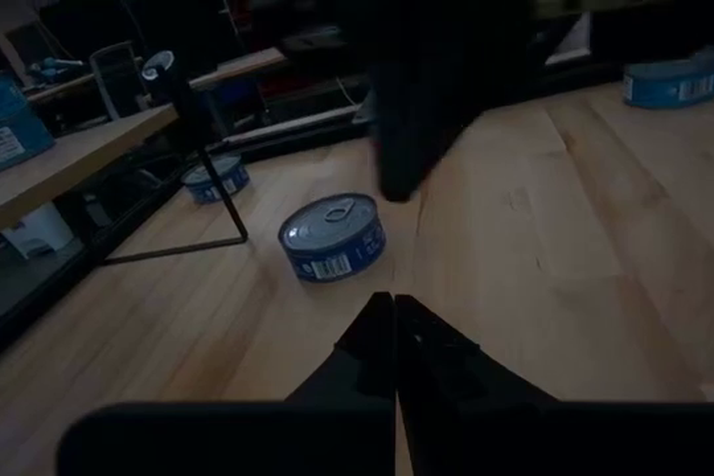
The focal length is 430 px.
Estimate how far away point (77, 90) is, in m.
2.964
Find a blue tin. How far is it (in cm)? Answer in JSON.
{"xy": [332, 237], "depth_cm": 32.9}
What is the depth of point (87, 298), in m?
0.433
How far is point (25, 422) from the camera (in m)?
0.298
